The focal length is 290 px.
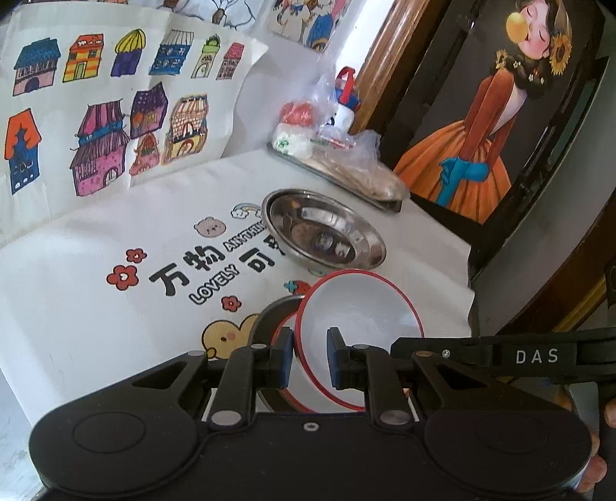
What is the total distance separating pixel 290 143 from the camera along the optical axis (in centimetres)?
52.5

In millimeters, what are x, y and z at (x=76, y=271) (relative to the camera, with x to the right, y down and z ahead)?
(-220, 6, 205)

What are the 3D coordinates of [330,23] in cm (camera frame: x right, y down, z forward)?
(4.3, -52.0, 45.6)

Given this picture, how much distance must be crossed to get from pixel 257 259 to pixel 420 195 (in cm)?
93.6

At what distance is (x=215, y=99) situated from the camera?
369 millimetres

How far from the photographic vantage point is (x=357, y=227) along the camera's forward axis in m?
0.412

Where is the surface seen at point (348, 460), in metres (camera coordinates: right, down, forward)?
(0.007, 0.038, 0.047)

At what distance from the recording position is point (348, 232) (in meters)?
0.411

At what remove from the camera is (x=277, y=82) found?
0.475 meters

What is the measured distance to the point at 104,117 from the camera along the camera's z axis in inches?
8.75

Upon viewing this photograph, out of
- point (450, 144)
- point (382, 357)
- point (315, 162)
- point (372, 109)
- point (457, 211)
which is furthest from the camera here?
point (457, 211)

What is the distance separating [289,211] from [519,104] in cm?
111.0

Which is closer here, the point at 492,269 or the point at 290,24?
the point at 290,24

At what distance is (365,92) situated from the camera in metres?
0.615

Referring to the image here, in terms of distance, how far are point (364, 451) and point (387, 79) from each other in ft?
2.486

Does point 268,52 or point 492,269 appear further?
point 492,269

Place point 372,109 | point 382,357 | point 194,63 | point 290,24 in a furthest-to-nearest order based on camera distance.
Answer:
point 372,109 > point 290,24 > point 194,63 > point 382,357

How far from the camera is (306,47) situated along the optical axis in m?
0.461

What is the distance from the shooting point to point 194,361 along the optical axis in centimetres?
8.5

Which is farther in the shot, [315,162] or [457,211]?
[457,211]

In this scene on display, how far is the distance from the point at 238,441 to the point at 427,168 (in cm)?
110.9

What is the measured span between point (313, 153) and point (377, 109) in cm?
28.9

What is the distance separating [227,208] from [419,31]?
0.701 metres
